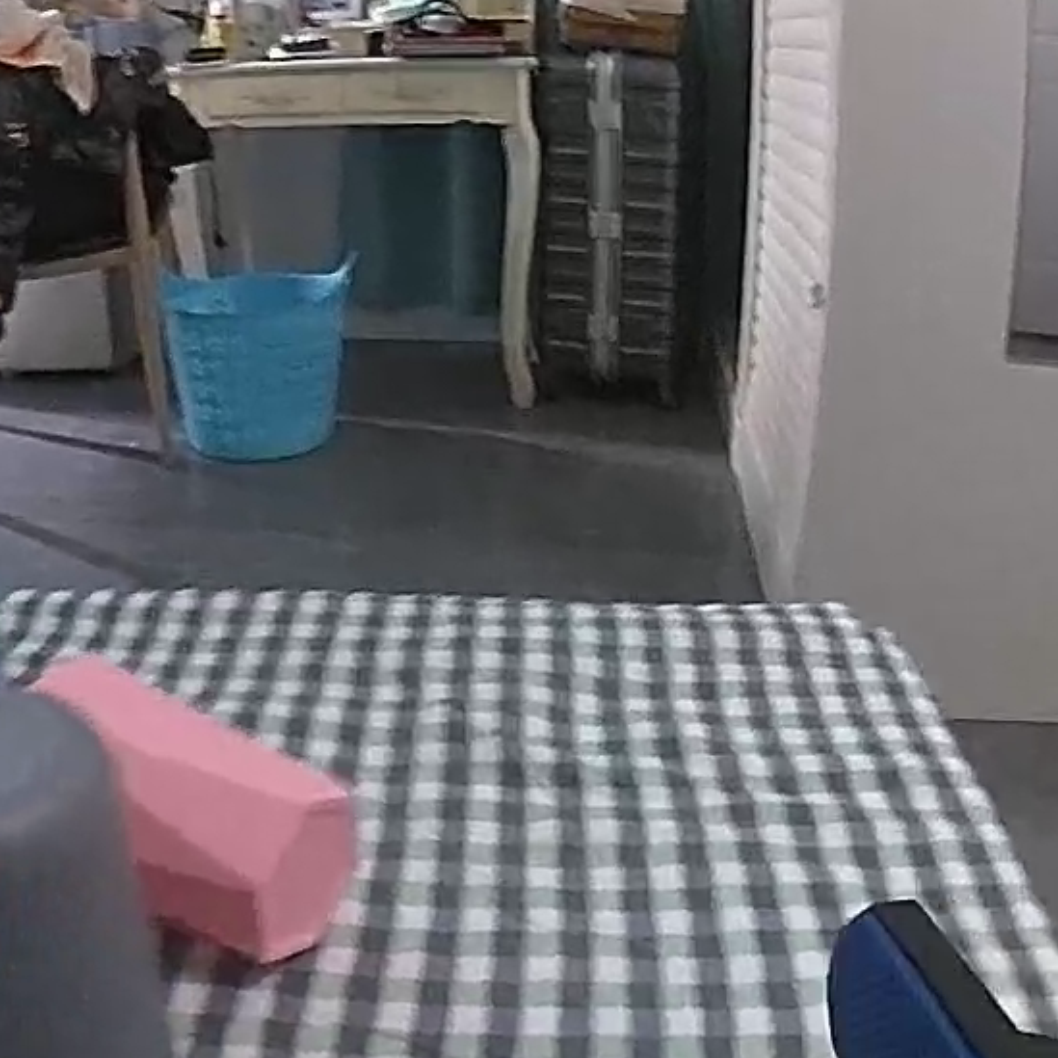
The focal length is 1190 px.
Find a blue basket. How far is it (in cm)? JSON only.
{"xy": [249, 340], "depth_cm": 206.3}
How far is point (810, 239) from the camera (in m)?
1.262
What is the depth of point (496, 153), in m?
2.469
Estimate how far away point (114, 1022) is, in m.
0.249
